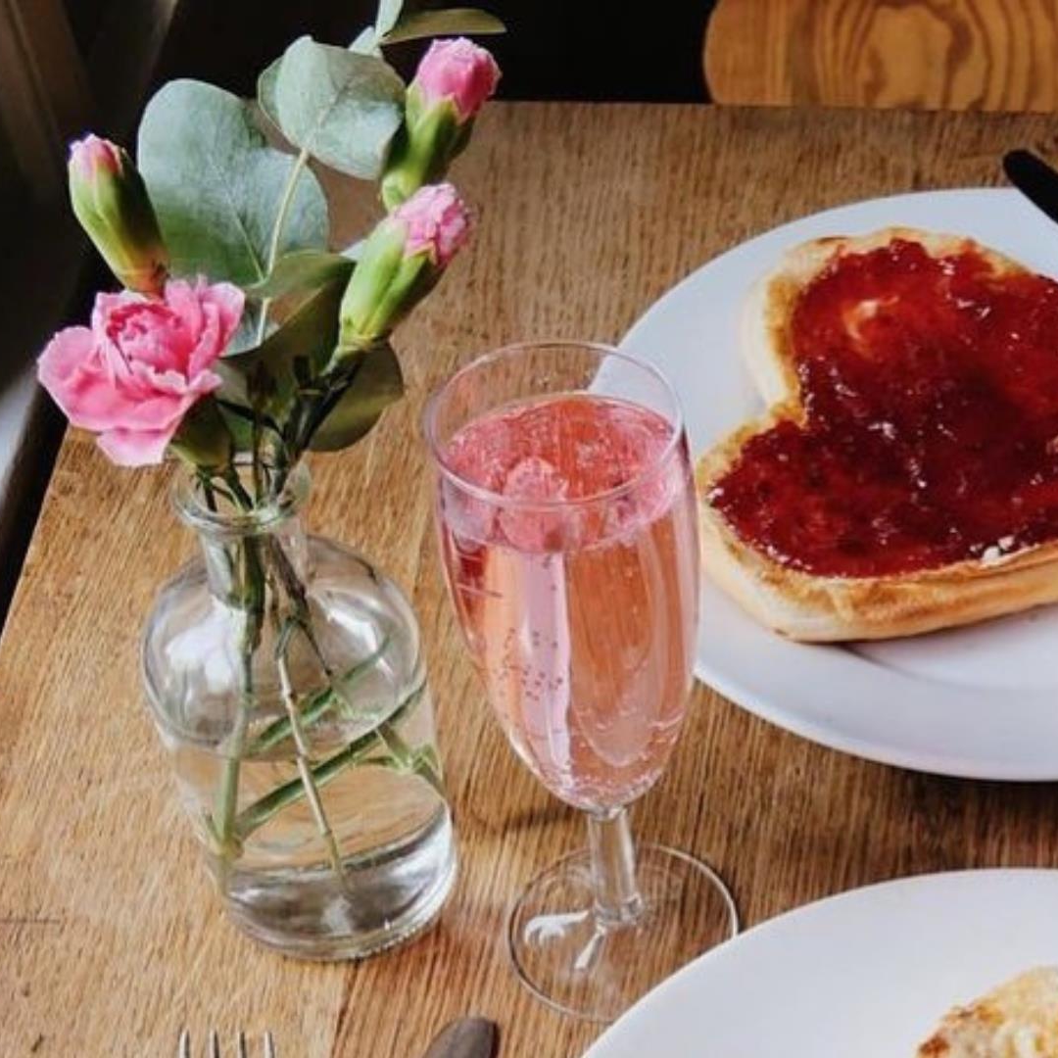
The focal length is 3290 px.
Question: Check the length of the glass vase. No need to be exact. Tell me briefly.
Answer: About 0.14 m.

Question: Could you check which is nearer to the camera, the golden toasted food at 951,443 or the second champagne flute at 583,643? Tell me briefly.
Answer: The second champagne flute, by the look of it.

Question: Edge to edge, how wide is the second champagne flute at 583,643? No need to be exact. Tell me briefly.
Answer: Probably around 0.06 m.

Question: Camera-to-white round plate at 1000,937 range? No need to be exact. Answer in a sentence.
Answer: It's 0.91 m away.

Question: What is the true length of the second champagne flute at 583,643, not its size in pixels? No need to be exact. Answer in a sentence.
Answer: It's about 0.18 m long.

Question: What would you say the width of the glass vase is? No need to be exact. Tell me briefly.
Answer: Something like 0.07 m.

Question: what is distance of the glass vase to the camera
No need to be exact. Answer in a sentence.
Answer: The camera is 0.89 m from the glass vase.

